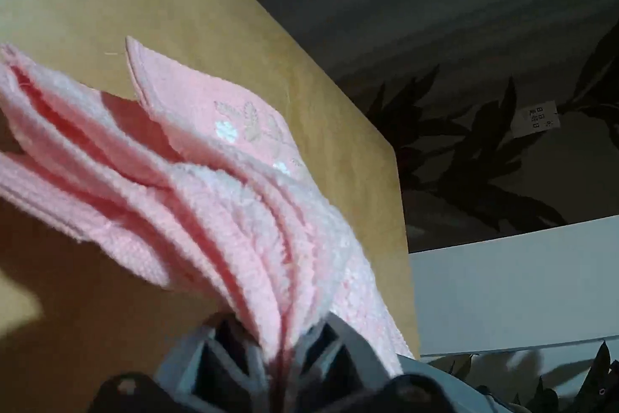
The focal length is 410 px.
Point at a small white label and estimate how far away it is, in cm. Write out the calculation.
Position in the image: (538, 117)
Opposite edges: (511, 124), (557, 113)
Span in pixels = √((557 − 511)² + (124 − 113)²) = 47 px
Real span ≈ 12.7 cm
Distance from the camera = focal length × real span ÷ span in pixels = 410 × 12.7 ÷ 47 = 110.8 cm
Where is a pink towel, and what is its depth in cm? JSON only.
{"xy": [189, 181], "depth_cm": 12.1}
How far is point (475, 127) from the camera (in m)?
1.098
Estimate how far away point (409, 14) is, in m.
1.066
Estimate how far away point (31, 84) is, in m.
0.126
